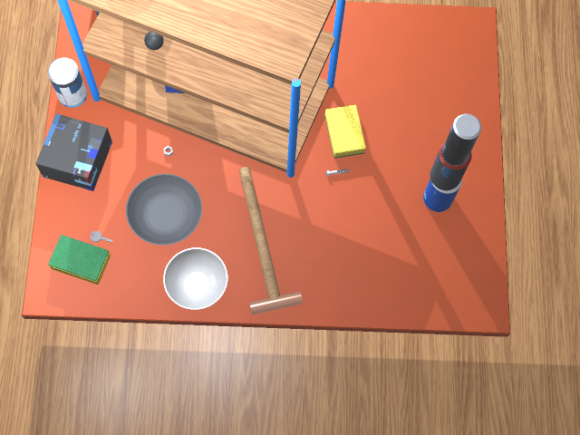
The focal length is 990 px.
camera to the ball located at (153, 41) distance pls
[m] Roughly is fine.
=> The z-distance from the camera to the ball located at (153, 41) is 2.0 metres.
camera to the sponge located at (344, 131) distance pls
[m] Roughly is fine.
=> The z-distance from the camera to the sponge located at (344, 131) is 2.2 metres.
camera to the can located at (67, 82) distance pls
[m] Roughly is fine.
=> The z-distance from the camera to the can located at (67, 82) is 2.2 metres.
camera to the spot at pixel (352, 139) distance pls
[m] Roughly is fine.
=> The z-distance from the camera to the spot at pixel (352, 139) is 2.2 metres.
